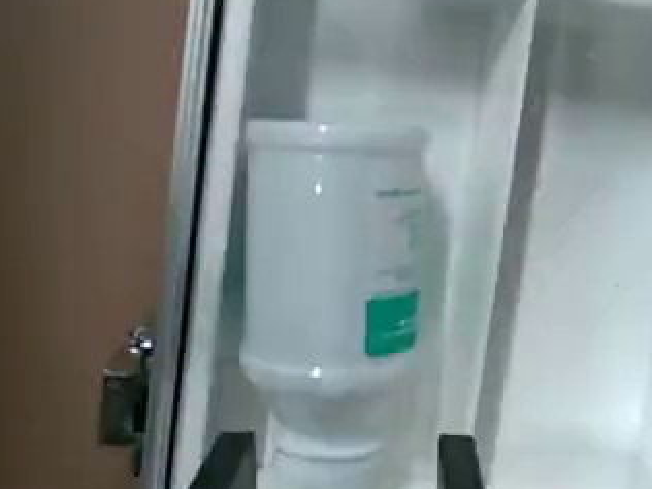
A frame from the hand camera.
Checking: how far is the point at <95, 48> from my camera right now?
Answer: about 11.4 inches
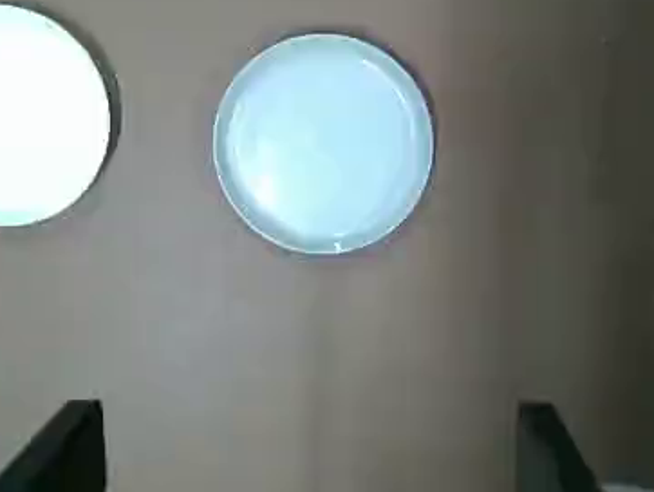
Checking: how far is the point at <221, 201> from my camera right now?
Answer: about 24.1 inches
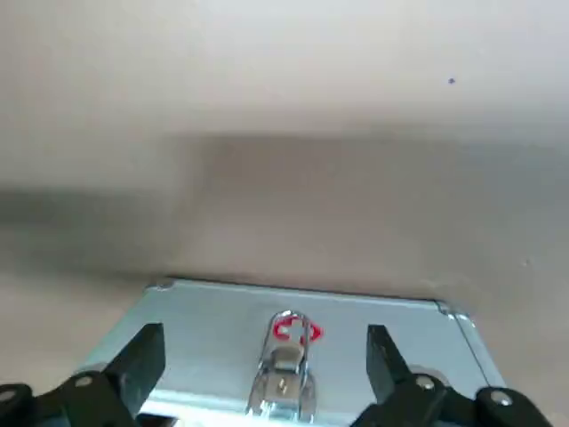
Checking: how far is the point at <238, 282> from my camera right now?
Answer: about 11.2 inches
